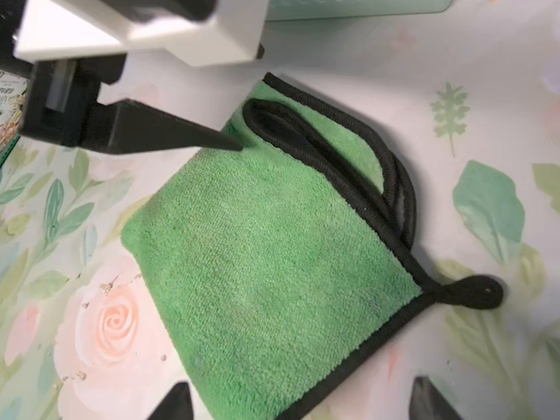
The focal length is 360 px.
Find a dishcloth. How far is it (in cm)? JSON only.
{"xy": [270, 243], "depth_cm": 21.0}
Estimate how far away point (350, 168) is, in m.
0.217
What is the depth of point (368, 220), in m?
0.196
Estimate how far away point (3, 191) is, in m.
0.384
